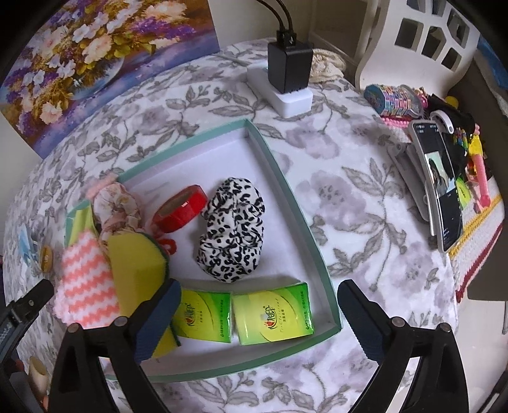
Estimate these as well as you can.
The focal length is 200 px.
**Viewed in portrait after an anticlockwise quarter-turn, does the yellow sponge lie toward the bottom or top?
a: bottom
b: top**
a: bottom

**If you stood in front of the camera looking at it, would the yellow sponge be on your right?
a: no
b: yes**
b: yes

**Would the yellow sponge lead if the black charger and the yellow sponge got reeled in toward the camera together?
a: no
b: yes**
b: yes

**From the camera's view, which side of the red tape roll should I push, right or left, to slide it toward the black charger?
a: left
b: right**
a: left

**In pixel coordinates, is x of the red tape roll minus x of the black charger negative or positive?
a: negative
b: positive**
a: negative

